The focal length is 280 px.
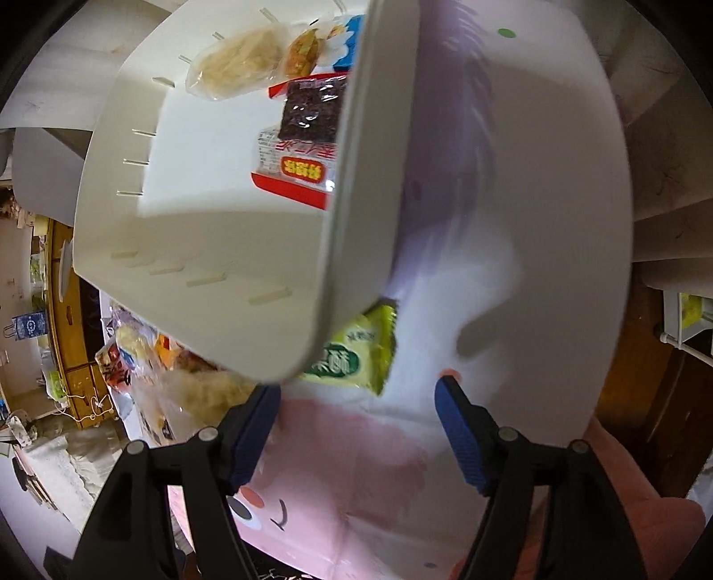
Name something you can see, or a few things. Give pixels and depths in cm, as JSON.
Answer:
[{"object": "green pastry pack", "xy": [352, 353], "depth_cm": 13.9}]

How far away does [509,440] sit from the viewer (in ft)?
0.22

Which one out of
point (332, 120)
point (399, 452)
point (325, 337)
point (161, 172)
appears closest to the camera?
point (325, 337)

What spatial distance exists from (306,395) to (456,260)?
0.13 m

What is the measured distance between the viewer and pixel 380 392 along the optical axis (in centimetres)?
14.9

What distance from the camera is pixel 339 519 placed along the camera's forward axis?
0.627 feet

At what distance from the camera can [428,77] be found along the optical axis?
0.375ft

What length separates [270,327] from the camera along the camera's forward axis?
0.10 metres

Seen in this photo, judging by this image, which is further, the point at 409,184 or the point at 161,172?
the point at 161,172

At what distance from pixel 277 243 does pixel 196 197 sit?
0.10 meters

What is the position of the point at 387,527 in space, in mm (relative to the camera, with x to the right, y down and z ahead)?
(25, 185, 175)

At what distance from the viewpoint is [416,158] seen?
12.8cm

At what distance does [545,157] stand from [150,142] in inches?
14.84

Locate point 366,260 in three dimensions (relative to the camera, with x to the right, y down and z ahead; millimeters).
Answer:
(3, -15, 87)

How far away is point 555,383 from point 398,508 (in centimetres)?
14.6

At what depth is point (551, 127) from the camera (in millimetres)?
96

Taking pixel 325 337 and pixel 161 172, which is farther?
pixel 161 172

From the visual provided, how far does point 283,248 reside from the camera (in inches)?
6.35
